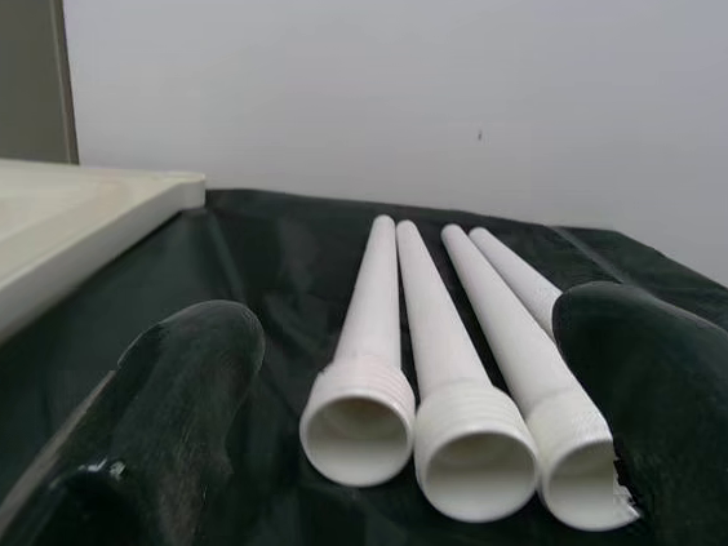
Estimate the real-world distance between point (226, 232) and point (386, 218). Round it. Answer: Approximately 7 inches
What's the distance between point (527, 519) and point (403, 510)? Round it. Answer: Approximately 2 inches
what depth is point (496, 492) at
Round it. Answer: Approximately 8 inches
How far away from the viewer does point (527, 519) sit? Round it. Answer: Approximately 8 inches
Point (289, 418) — depth? Round it. Answer: Approximately 10 inches
Guess how far point (386, 218) is from the lens. Round it. Answer: Approximately 22 inches
Please report the distance between the lens and point (226, 232). Round it. Answer: Approximately 20 inches
Okay, point (403, 510) versus point (653, 316): which one's closer to the camera? Answer: Point (653, 316)
